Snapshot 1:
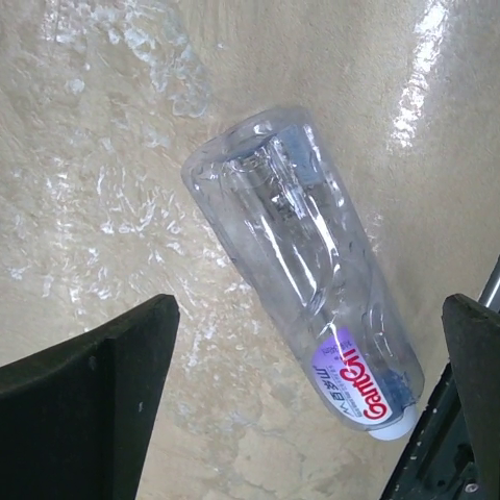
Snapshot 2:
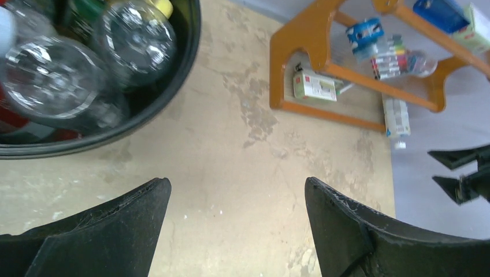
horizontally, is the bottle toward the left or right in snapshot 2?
left
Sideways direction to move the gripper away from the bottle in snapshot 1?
left
